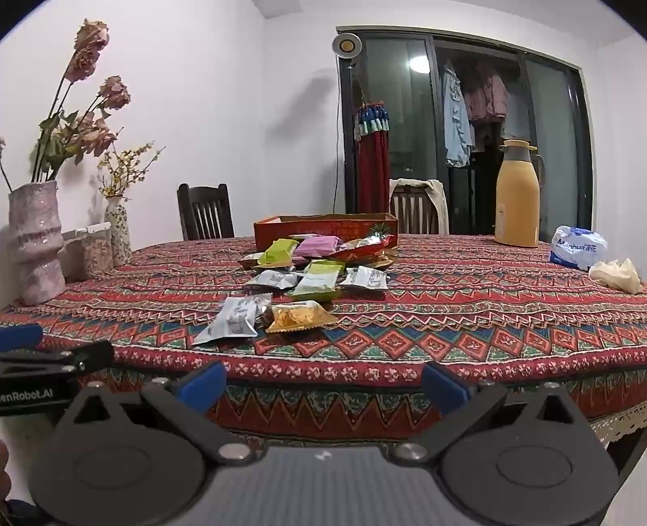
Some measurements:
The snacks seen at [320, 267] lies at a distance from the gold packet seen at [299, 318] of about sixteen centimetres.
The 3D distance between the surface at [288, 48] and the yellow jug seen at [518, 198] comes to two hundred fifteen centimetres.
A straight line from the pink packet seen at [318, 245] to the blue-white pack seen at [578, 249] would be fifty-five centimetres long.
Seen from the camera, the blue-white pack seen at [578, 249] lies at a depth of forty-six centimetres.
